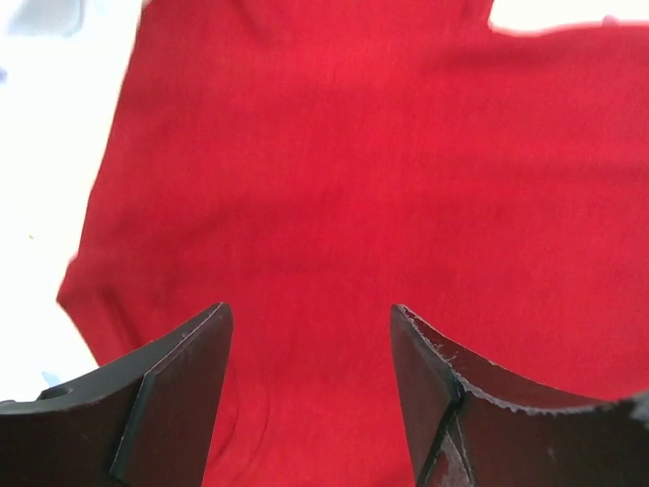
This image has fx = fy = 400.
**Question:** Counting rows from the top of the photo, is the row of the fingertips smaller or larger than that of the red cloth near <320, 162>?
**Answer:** Larger.

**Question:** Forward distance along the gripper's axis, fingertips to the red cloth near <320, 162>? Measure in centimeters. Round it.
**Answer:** 12 centimeters.

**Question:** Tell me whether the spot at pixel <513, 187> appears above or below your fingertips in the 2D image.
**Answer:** Above.

